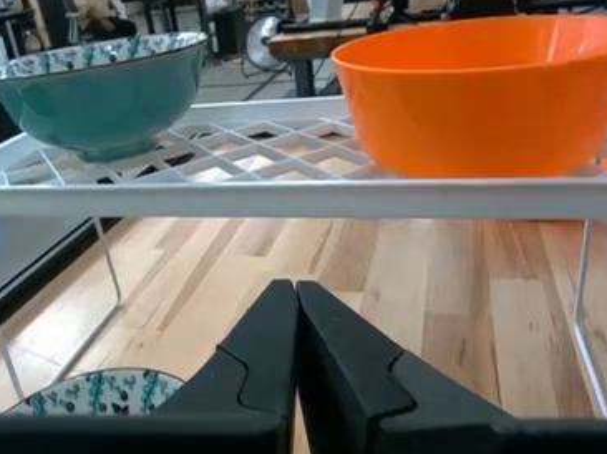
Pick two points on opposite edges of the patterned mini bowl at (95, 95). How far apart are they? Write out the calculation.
Physical size ≈ 9.8 cm
Edge pixels: (11, 116), (197, 85)
Size in the image = √((197 − 11)² + (116 − 85)²) = 189 px
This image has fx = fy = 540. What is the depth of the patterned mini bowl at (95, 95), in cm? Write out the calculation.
Depth = focal length × physical size / size in the image = 540 × 9.8 / 189 = 28.0 cm
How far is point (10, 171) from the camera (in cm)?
28.6
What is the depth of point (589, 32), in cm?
22.6
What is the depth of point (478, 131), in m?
0.189
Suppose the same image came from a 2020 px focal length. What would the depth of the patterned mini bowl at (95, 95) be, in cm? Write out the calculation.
Depth = focal length × physical size / size in the image = 2020 × 9.8 / 189 = 104.7 cm
